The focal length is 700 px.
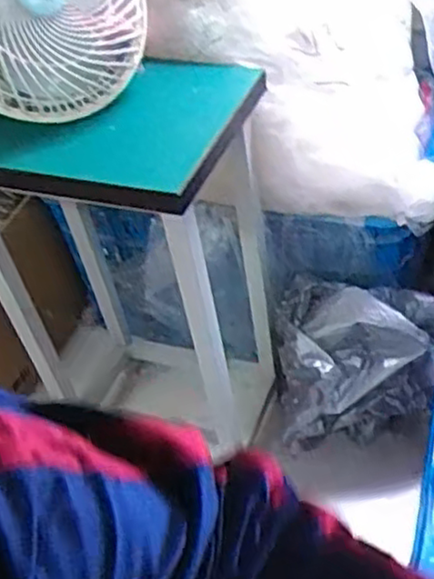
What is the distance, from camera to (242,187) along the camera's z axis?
3.044 feet

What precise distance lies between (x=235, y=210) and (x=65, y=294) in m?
0.50

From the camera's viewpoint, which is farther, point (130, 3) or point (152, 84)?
point (152, 84)

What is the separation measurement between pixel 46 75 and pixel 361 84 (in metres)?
0.37

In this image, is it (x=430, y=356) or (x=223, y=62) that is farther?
(x=430, y=356)

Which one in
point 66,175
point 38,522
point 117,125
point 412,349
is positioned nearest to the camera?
point 38,522

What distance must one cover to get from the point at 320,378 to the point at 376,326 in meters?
0.10

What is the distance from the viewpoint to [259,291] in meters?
1.08

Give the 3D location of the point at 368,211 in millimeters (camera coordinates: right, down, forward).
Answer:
(198, -102, 910)

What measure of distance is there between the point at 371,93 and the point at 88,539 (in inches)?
28.76

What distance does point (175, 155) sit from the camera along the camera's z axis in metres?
0.68

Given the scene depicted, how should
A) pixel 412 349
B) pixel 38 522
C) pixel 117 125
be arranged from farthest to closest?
pixel 412 349, pixel 117 125, pixel 38 522

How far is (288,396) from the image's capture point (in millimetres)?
1056

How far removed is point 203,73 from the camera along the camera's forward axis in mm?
812

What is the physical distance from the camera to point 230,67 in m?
0.80

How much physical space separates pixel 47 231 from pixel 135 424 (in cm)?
91.1

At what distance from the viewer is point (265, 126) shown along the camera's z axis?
0.82 m

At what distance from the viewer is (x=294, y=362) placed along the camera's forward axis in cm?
98.1

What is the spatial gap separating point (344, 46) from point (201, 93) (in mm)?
201

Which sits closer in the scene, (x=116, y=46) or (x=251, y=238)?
(x=116, y=46)

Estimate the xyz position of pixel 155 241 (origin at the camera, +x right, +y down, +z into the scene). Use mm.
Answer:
(-87, -67, 1030)

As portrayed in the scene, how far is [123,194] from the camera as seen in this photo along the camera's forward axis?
673mm

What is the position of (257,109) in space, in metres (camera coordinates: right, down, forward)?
(0.046, -0.199, 0.800)
